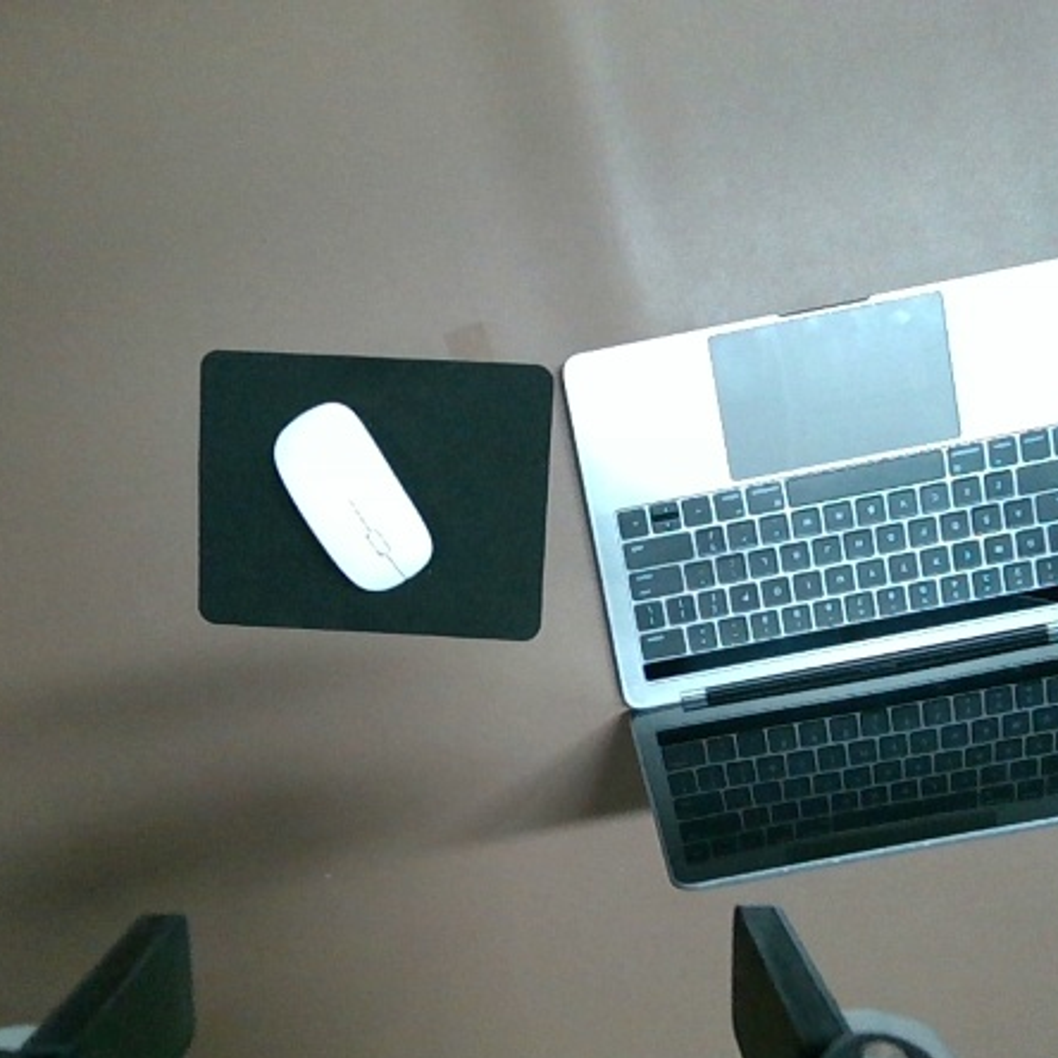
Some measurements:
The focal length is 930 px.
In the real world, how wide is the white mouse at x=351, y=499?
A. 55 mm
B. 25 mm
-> A. 55 mm
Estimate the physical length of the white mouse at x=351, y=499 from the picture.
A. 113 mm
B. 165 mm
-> A. 113 mm
